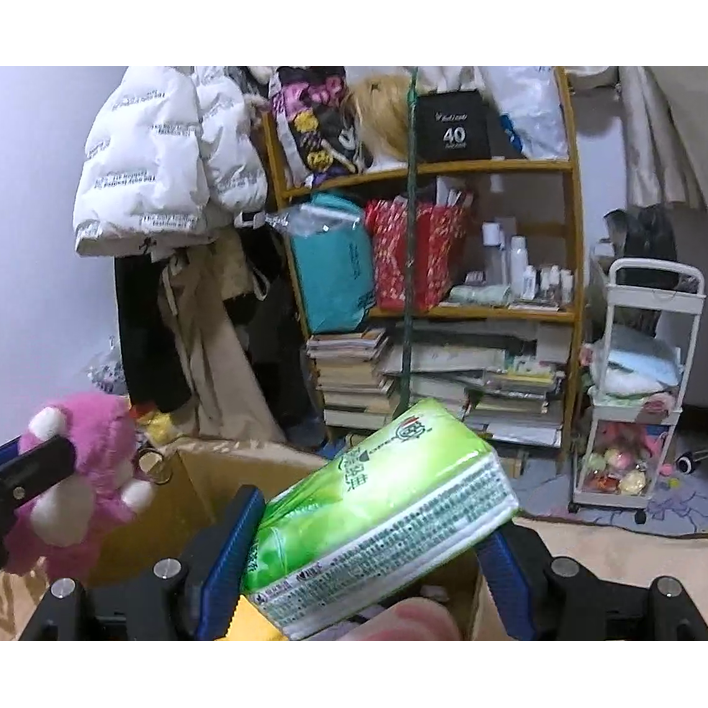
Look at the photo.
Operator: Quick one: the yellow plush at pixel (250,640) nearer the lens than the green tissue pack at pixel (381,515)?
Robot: No.
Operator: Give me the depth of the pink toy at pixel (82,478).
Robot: Approx. 14.3cm.
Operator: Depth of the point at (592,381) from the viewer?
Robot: Approx. 66.4cm.
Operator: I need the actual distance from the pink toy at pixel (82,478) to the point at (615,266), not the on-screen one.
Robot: Approx. 70.4cm.
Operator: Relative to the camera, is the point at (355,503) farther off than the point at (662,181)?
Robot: No.
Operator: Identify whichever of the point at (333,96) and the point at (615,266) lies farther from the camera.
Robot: The point at (333,96).
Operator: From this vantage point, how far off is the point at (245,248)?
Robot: Approx. 101.8cm.
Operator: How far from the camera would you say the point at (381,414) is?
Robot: Approx. 101.0cm.
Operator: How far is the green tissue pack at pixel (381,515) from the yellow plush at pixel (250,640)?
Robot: Approx. 17.5cm.
